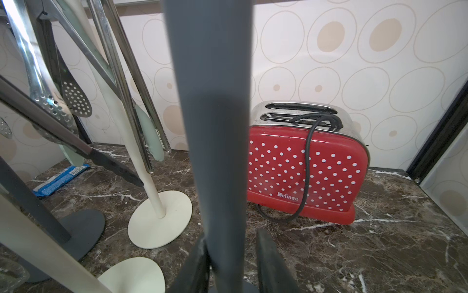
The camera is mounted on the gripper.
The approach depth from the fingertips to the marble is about 136 millimetres.
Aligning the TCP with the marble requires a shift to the right.
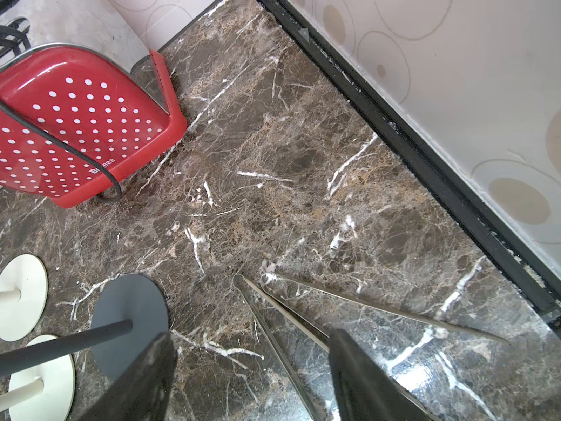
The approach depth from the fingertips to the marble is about 244 millimetres.
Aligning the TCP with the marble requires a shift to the right.
